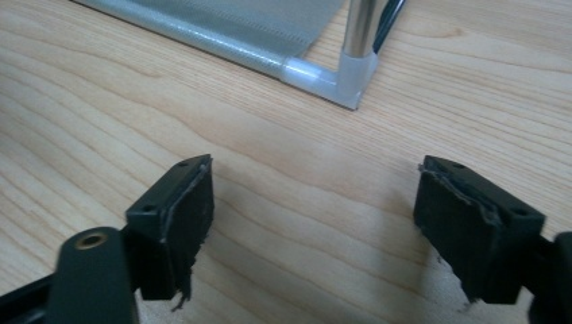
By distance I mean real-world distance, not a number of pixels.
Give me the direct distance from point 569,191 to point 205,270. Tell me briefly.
~138 mm
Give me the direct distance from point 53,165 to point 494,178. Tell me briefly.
~175 mm
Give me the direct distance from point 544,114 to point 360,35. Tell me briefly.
~97 mm
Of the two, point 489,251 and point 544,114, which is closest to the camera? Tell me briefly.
Point 489,251, it seems.
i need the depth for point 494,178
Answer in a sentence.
That's 114 mm.
